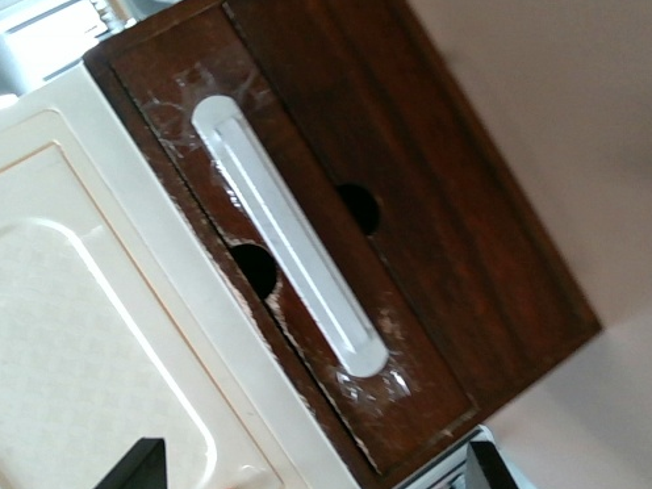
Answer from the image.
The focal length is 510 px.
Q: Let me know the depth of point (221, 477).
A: The depth is 0.328 m.
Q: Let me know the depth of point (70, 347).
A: The depth is 0.322 m.
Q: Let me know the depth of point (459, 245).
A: The depth is 0.355 m.
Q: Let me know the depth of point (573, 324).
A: The depth is 0.367 m.
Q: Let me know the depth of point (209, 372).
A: The depth is 0.331 m.
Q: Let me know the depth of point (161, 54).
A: The depth is 0.334 m.
